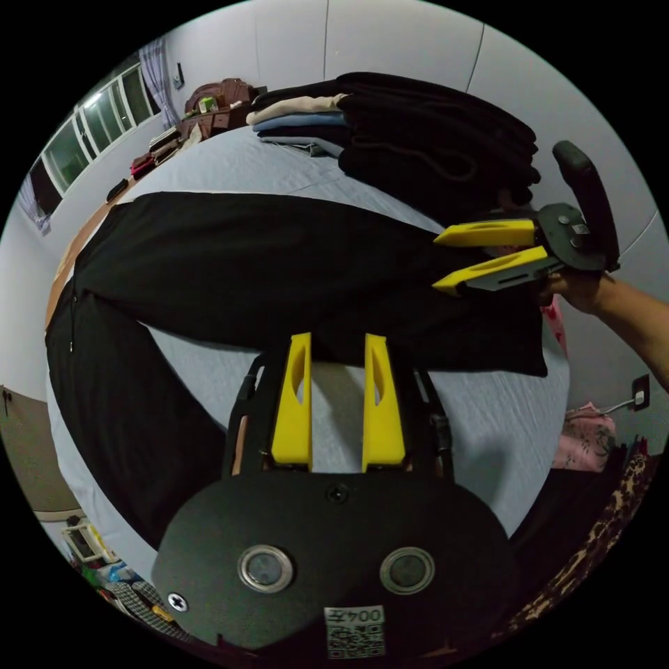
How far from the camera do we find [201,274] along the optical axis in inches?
7.88

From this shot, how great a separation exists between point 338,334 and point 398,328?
0.214 feet

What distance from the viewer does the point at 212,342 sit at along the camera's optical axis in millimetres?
190

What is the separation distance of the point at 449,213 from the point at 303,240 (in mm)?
246

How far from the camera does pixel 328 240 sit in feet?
0.715

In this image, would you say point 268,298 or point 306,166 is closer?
point 268,298

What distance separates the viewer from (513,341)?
0.202 metres

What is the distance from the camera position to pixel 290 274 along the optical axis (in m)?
0.204

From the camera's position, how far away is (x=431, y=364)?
19.8cm

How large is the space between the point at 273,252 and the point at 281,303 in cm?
6.8

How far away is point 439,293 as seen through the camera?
0.209m

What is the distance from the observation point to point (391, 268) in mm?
211

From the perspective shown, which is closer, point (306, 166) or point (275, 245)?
point (275, 245)

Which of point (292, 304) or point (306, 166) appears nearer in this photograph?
point (292, 304)

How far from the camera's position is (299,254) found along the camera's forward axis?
0.688 ft

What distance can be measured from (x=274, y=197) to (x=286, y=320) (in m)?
0.205

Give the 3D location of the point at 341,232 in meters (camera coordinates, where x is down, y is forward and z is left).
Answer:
(-0.137, 0.223, -0.004)

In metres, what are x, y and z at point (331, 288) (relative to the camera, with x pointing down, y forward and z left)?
(-0.056, 0.201, 0.008)

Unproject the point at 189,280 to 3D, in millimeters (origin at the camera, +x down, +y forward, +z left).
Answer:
(-77, 198, 187)

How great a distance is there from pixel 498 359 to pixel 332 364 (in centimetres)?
21.0

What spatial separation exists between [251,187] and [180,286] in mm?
250
